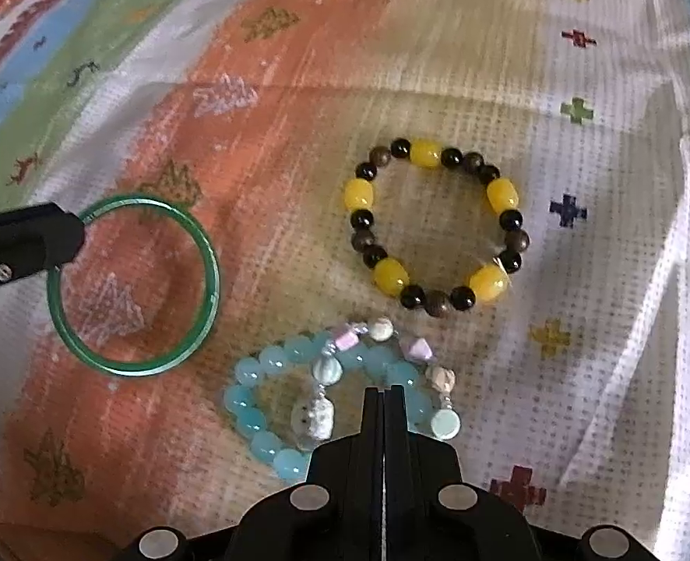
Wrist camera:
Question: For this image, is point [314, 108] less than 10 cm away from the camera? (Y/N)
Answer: N.

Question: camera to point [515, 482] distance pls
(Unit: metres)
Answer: About 0.145 m.

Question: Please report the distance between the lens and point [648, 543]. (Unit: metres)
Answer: Approximately 0.120 m.

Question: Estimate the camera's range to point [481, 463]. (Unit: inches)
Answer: That's 6.0 in.

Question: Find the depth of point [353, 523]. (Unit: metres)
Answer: About 0.073 m from the camera.

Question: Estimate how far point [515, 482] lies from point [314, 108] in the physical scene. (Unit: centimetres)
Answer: Close to 19.5 cm.

